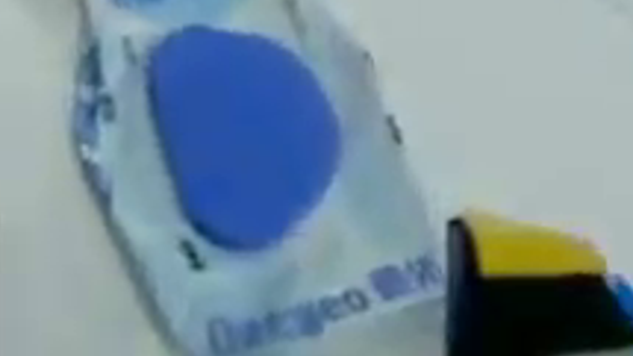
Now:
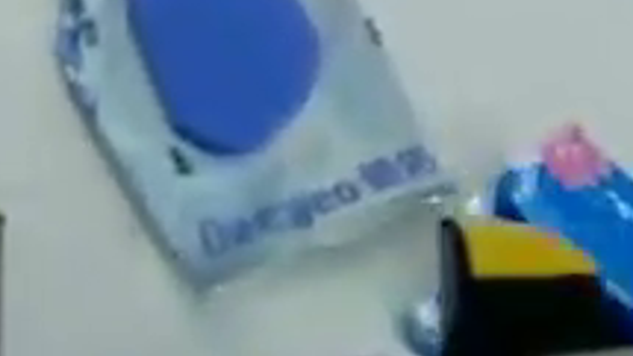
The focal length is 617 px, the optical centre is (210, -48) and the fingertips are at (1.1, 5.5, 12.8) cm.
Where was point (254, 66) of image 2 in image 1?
[272, 155]
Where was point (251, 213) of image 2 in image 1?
[261, 315]
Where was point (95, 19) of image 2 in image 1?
[113, 94]
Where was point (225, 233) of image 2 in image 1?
[233, 334]
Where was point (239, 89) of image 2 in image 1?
[257, 181]
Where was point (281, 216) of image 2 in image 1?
[290, 322]
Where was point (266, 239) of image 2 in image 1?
[275, 345]
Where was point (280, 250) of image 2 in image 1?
out of view
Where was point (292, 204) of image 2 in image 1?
[302, 310]
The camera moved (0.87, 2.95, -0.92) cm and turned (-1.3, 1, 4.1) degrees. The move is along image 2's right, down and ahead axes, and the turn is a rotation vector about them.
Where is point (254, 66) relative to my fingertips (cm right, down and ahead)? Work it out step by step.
Same point in image 1: (272, 155)
Lens distortion: too large to triangulate
Estimated depth ≈ 24.9 cm
Right of the camera = (x - centre x) * depth / focal length = (254 - 210) * 24.9 / 617 = 1.8 cm
Down from the camera = (y - centre y) * depth / focal length = (66 - (-48)) * 24.9 / 617 = 4.6 cm
Offset = (right, down, depth) - fingertips = (1.8, 4.6, 24.9) - (1.1, 5.5, 12.8) = (0.7, -0.9, 12.1) cm
If I closed now, would that point be between the fingertips? no
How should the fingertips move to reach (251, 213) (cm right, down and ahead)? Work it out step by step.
Same point in image 1: (261, 315)
Lens distortion: too large to triangulate
Estimated depth ≈ 19.7 cm
Right of the camera ≈ 1.4 cm
Down from the camera ≈ 8.9 cm
Offset = (right, down, depth) - fingertips = (1.4, 8.9, 19.7) - (1.1, 5.5, 12.8) = (0.3, 3.4, 6.9) cm
If I closed now, would that point be between the fingertips? no
